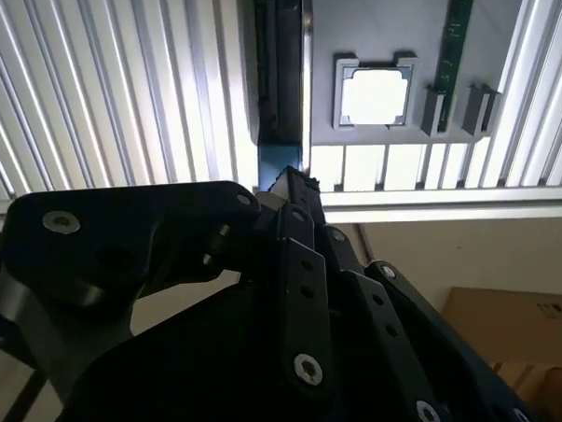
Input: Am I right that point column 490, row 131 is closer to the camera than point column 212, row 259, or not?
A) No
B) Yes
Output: A
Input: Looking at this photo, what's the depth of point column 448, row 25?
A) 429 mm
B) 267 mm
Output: B
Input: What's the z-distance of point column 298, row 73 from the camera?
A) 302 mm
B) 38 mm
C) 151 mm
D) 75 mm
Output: C
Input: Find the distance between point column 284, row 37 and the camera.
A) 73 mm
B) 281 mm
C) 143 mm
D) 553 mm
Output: C
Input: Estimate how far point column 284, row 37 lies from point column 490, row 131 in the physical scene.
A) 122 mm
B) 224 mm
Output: B
